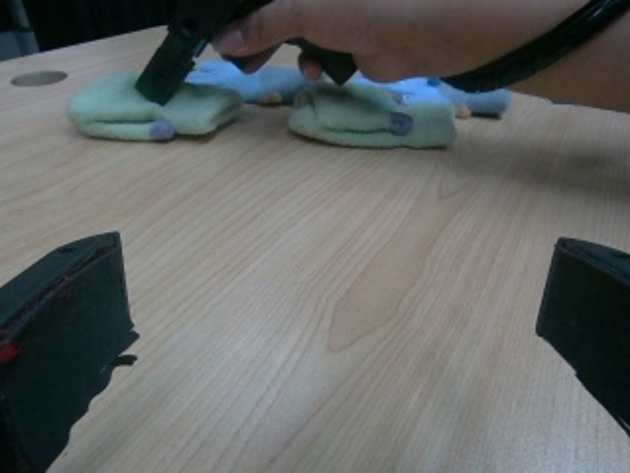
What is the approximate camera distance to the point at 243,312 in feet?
0.56

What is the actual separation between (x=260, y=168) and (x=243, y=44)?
0.08 metres

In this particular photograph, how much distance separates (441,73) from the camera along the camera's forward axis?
25.7 centimetres

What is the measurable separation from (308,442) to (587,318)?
0.279 feet

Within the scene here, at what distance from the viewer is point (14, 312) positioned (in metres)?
0.06

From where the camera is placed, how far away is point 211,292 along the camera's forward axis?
6.99 inches

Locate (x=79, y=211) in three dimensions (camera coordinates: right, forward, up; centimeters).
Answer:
(-12.5, 21.9, 1.3)

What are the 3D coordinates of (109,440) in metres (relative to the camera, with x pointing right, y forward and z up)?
(-0.062, 0.125, -0.062)

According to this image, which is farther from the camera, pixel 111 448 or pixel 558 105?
pixel 558 105

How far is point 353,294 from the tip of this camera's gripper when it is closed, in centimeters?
7.3

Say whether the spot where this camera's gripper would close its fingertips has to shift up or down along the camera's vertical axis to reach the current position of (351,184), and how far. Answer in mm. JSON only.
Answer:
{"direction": "up", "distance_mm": 38}

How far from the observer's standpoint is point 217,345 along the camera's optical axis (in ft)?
0.51

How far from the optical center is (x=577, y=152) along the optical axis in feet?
1.02

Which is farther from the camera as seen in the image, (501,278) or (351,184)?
(351,184)

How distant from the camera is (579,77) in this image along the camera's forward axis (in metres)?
0.24

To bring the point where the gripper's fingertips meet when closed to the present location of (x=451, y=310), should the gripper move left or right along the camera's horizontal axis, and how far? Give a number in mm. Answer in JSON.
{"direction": "right", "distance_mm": 52}

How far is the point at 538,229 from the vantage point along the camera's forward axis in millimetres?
231

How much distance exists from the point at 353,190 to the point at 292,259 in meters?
0.07

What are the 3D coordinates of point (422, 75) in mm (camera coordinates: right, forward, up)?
(65, 264, 98)

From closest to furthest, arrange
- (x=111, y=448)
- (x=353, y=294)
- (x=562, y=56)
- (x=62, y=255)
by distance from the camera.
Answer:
(x=62, y=255) < (x=111, y=448) < (x=353, y=294) < (x=562, y=56)

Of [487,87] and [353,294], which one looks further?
[487,87]

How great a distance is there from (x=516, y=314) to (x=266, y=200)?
135mm

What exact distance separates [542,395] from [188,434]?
0.387 ft

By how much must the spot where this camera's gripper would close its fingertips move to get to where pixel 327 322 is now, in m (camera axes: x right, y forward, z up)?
(0.001, 0.056, -0.027)

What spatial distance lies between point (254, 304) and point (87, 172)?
0.507 ft

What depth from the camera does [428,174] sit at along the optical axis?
0.27 metres

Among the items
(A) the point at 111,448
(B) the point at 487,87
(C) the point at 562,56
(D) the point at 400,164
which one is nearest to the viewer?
(A) the point at 111,448
